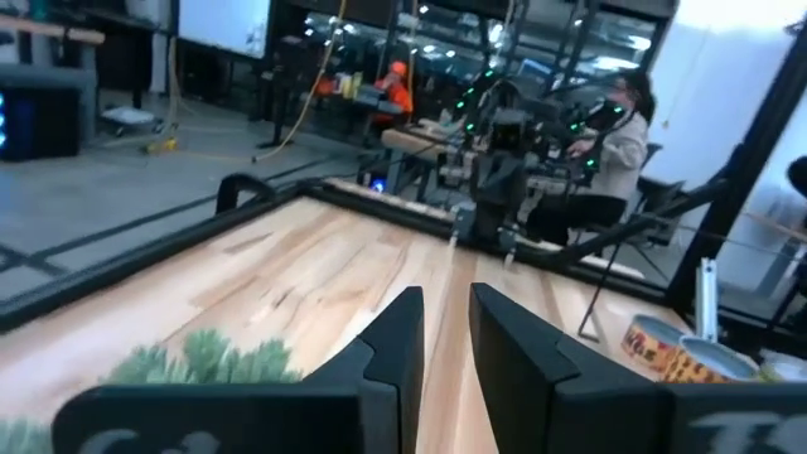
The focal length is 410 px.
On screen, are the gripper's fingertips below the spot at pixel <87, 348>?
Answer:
No.
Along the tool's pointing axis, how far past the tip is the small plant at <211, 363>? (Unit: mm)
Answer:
I'd say 42mm.
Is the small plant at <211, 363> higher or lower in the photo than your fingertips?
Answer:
The small plant at <211, 363> is lower in the photo.
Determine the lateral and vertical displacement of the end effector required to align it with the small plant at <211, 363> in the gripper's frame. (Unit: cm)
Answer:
Move the gripper 9.1cm left and 5.3cm down.
